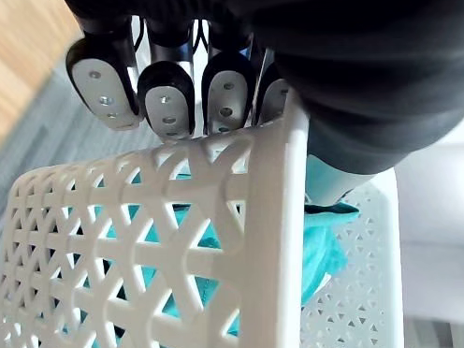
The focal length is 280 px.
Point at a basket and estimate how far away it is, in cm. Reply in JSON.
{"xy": [88, 287], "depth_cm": 11.0}
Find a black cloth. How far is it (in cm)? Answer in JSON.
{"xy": [393, 21], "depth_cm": 4.7}
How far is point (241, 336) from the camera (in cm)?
6.3
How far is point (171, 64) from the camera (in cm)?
9.5
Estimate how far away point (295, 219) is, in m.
0.067
